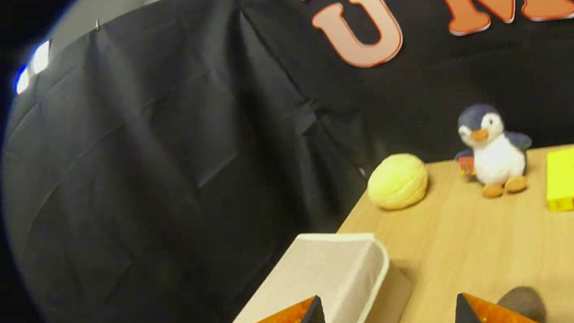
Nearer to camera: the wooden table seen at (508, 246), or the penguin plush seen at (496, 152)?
The wooden table.
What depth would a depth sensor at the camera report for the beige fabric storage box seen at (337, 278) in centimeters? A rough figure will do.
34 cm.
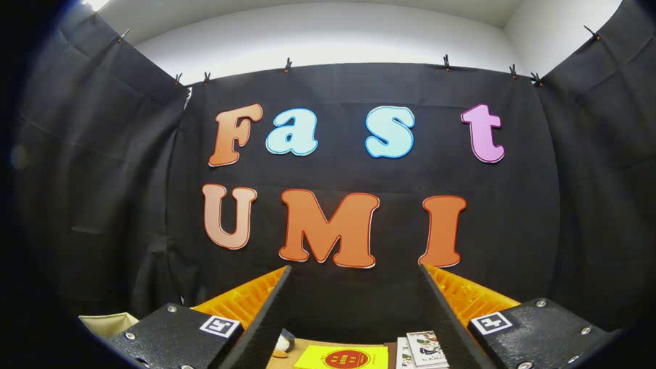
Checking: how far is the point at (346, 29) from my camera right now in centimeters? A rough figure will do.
142 cm.
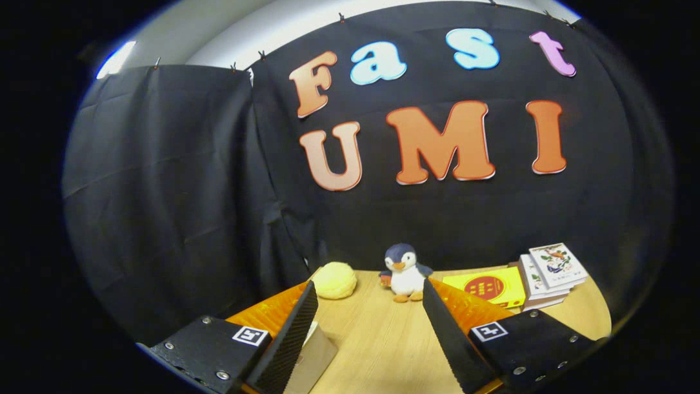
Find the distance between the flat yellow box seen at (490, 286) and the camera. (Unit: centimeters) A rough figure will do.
46 cm.
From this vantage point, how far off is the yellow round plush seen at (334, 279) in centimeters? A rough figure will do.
66 cm.
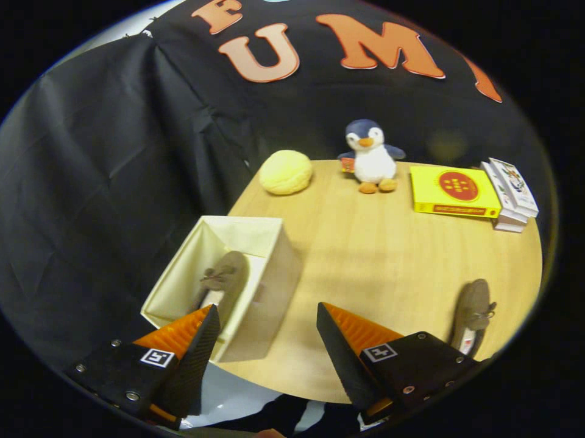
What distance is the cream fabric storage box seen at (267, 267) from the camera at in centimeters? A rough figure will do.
28 cm.
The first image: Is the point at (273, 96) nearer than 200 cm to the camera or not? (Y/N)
Y.
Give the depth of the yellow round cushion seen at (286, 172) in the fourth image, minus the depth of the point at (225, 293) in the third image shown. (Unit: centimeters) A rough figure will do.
-23 cm.
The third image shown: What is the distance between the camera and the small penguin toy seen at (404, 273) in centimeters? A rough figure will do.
60 cm.
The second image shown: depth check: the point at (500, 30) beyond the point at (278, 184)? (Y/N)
Y.
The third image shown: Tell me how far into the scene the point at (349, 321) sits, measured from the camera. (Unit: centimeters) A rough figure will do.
54 cm.
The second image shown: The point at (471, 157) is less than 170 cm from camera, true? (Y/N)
Y.
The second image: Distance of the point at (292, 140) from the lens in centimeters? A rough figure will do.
97 cm.
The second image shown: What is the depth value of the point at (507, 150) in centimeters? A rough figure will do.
77 cm.
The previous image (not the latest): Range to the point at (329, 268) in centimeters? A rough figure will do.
69 cm.
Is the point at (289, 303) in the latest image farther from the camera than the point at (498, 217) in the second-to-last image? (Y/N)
N.
